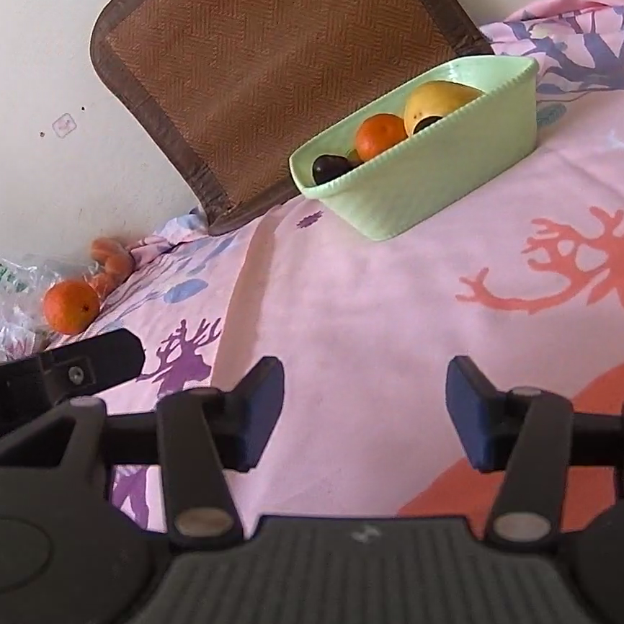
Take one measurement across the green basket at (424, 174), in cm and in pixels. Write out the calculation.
Real size ≈ 14.9 cm
Edges: (324, 204), (535, 80)
Size in pixels = √((535 − 324)² + (204 − 80)²) = 245 px
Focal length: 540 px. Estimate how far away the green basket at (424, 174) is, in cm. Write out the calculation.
Distance = focal length × real size / size in pixels = 540 × 14.9 / 245 = 32.8 cm
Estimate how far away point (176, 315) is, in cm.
42.2
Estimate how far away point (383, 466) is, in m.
0.191
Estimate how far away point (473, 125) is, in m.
0.307
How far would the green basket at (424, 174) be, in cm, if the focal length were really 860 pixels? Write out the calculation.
Distance = focal length × real size / size in pixels = 860 × 14.9 / 245 = 52.3 cm
